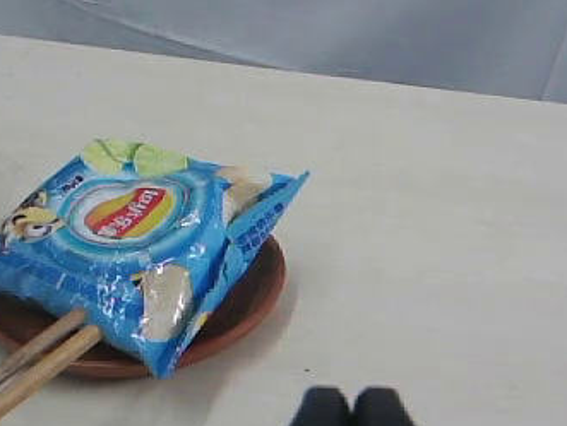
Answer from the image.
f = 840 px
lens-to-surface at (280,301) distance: 44 centimetres.
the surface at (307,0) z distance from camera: 90 centimetres.
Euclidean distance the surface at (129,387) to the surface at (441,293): 18 centimetres.
